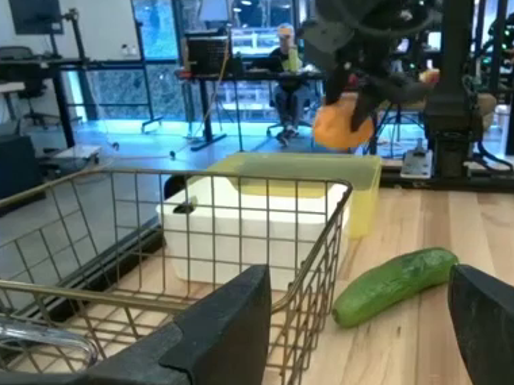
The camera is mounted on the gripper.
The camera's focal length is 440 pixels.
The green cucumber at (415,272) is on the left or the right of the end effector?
right

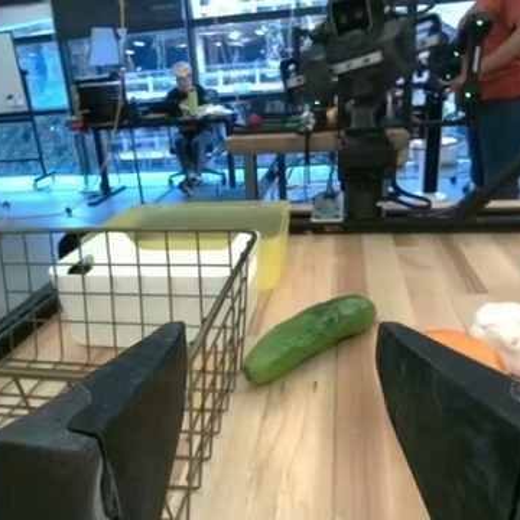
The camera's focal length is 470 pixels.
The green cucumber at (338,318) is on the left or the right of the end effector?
right

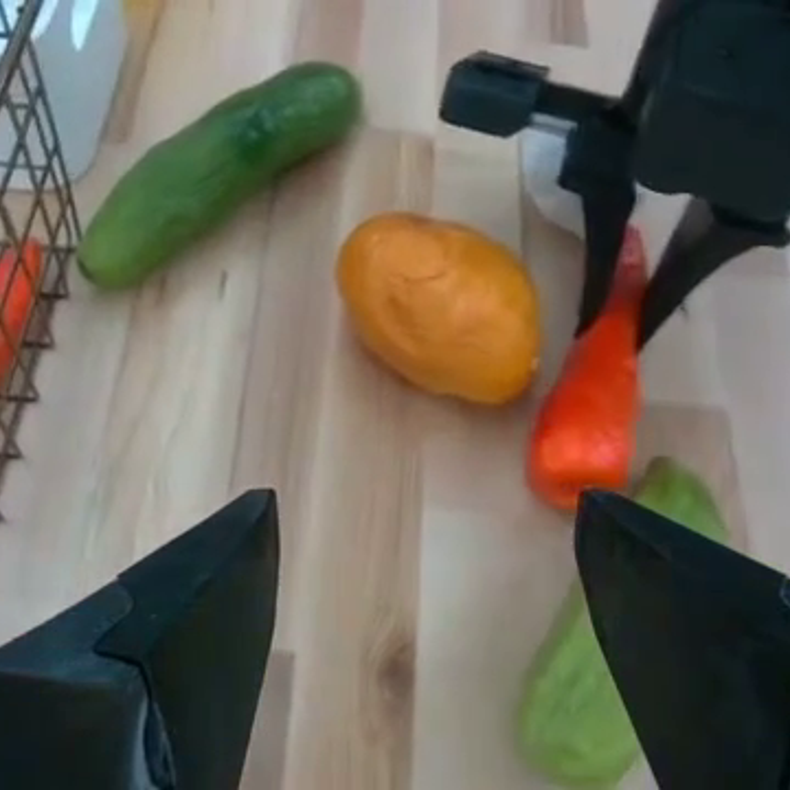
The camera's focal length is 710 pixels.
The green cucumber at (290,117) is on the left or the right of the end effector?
left

